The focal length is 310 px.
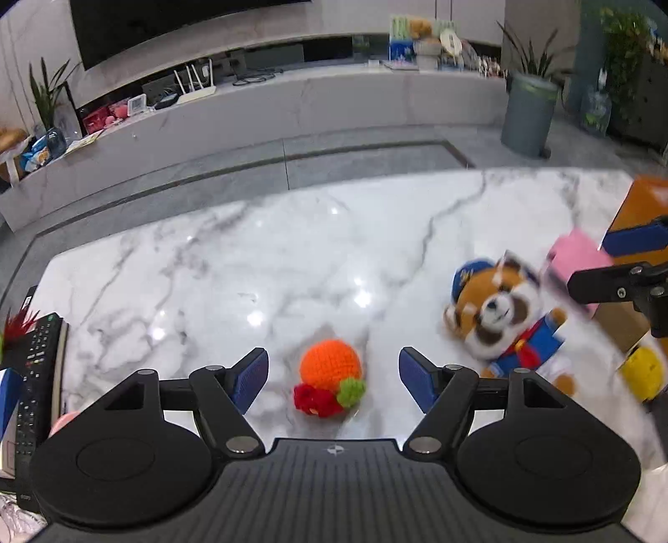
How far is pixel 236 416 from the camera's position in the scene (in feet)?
0.23

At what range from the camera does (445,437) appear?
0.204ft

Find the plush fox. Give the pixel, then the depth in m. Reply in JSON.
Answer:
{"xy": [507, 318], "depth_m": 0.190}

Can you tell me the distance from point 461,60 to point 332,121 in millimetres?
862

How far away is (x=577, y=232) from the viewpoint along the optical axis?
0.929 ft

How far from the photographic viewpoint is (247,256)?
318mm

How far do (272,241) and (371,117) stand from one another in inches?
53.66

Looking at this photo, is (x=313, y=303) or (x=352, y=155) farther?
(x=352, y=155)

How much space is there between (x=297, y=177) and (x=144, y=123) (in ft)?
2.79

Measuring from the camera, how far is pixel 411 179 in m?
0.40

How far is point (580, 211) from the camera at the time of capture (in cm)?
34.9

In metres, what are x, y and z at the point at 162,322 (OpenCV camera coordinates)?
(-0.166, 0.041, 0.267)

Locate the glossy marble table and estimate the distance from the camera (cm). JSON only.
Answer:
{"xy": [292, 251], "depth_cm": 31.8}

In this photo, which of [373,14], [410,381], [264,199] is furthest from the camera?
[373,14]

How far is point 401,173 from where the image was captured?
1.17 m

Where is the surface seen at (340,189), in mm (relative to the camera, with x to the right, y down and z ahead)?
(7, -116, 388)

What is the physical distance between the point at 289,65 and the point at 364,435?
1750 mm

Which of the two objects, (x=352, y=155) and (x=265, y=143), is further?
(x=265, y=143)

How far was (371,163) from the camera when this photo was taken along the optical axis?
1221 millimetres
